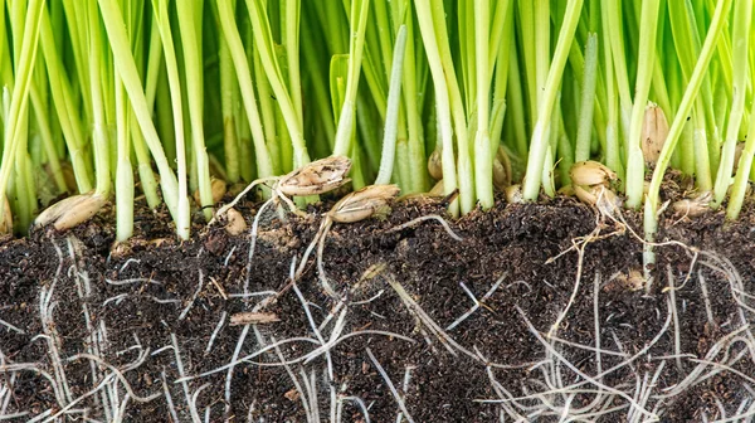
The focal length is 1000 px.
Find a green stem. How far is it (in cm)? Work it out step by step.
Pixel: (123, 168)
Endpoints: (116, 72), (125, 239)
Size in pixels = sqrt((125 - 116)^2 + (239 - 72)^2) = 167 px
True size ≈ 2.0 cm
Distance = focal length * true size / size in pixels = 1000 * 2.0 / 167 = 12.0 cm
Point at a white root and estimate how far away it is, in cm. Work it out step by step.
Pixel: (675, 319)
Endpoints: (668, 265), (680, 369)
Size in pixels = sqrt((680 - 668)^2 + (369 - 265)^2) = 105 px
True size ≈ 1.3 cm
Distance = focal length * true size / size in pixels = 1000 * 1.3 / 105 = 12.4 cm
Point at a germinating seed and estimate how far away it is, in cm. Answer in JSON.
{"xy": [316, 176], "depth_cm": 11.7}
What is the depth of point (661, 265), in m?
0.120
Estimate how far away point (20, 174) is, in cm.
12.5
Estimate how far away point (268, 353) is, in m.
0.122
